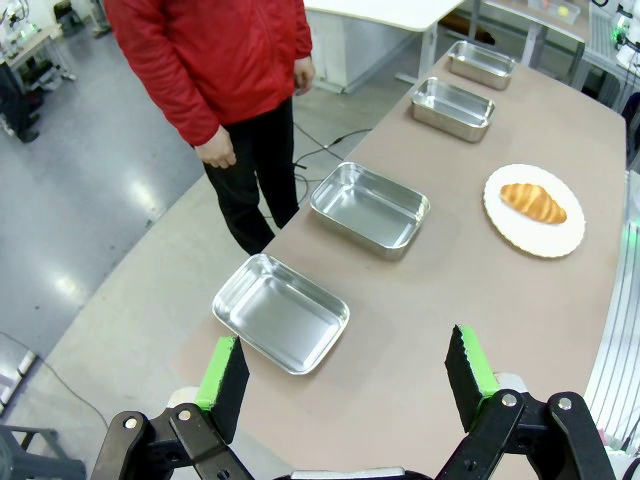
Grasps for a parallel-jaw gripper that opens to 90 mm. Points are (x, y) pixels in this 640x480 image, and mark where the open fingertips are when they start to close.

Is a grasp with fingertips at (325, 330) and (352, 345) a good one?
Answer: Yes

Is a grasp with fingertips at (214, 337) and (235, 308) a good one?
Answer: No

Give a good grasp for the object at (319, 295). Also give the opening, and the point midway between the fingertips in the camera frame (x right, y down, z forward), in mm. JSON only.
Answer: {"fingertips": [[252, 365], [274, 336]], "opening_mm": 55, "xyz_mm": [-84, 156, 517]}

